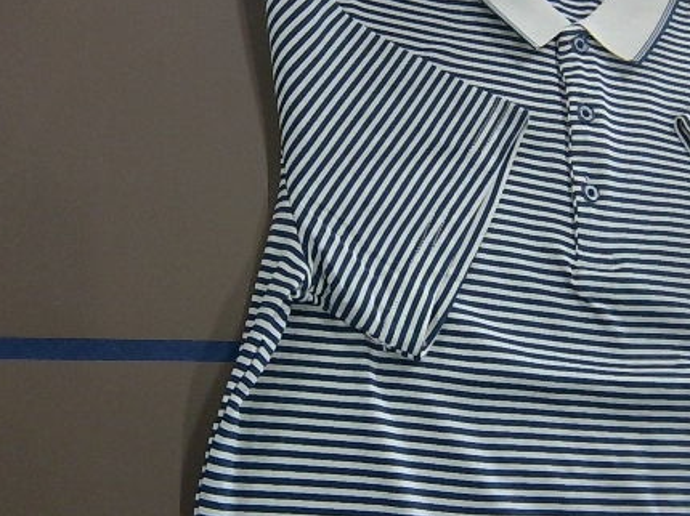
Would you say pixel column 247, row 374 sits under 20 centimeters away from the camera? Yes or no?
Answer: No
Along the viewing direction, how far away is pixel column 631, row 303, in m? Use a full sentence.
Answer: Pixel column 631, row 303 is at a depth of 0.421 meters.
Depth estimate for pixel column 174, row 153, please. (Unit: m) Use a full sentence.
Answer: In camera coordinates, pixel column 174, row 153 has a depth of 0.385 meters.
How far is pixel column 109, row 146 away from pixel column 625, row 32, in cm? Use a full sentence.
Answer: A string stretched from pixel column 109, row 146 to pixel column 625, row 32 would measure 32.8 centimeters.
